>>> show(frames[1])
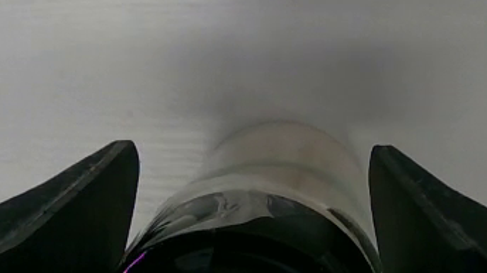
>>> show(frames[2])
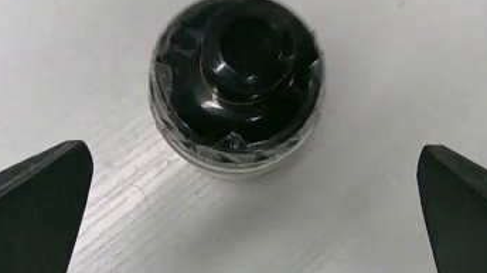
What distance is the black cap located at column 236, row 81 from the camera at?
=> 16 centimeters.
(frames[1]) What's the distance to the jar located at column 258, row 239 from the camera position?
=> 10 centimeters.
